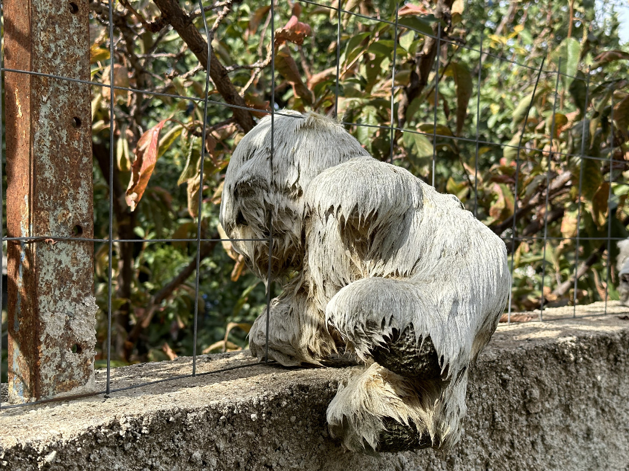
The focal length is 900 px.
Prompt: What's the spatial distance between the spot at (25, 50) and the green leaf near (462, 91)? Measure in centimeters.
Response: 46.5 centimeters

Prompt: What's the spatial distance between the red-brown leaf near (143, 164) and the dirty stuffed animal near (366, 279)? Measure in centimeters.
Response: 25.4 centimeters

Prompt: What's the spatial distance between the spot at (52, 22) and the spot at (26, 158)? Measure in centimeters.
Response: 7.7 centimeters

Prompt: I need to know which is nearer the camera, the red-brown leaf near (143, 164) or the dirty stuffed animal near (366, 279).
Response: the dirty stuffed animal

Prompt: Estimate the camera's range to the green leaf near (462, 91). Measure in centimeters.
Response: 84.9 centimeters

